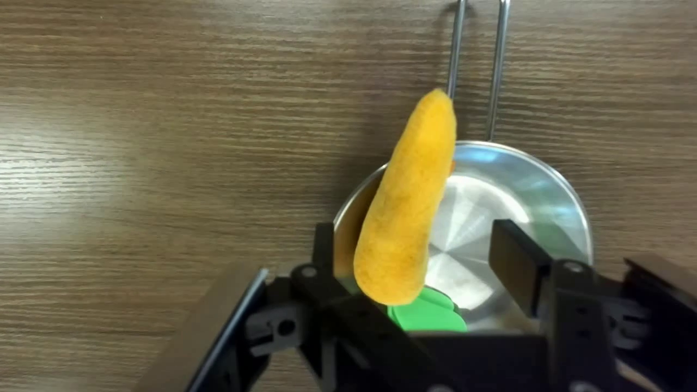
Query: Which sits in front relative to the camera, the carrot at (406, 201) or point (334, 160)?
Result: the carrot at (406, 201)
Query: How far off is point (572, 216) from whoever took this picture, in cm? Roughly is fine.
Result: roughly 20 centimeters
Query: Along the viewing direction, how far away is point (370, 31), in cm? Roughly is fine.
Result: roughly 19 centimeters
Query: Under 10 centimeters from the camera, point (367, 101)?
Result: no
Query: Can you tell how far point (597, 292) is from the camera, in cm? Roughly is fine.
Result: roughly 11 centimeters
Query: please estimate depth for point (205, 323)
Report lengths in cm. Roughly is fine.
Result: roughly 10 centimeters
